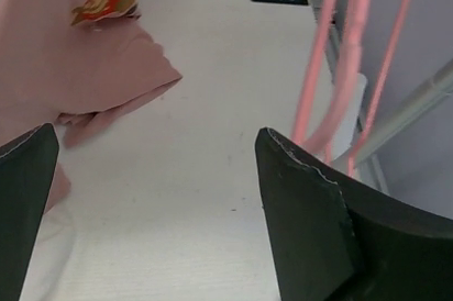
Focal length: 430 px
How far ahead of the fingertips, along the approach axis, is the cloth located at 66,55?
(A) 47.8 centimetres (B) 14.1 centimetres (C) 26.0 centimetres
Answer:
C
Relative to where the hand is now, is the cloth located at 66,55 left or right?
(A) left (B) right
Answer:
A
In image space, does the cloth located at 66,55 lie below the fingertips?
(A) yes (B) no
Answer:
B
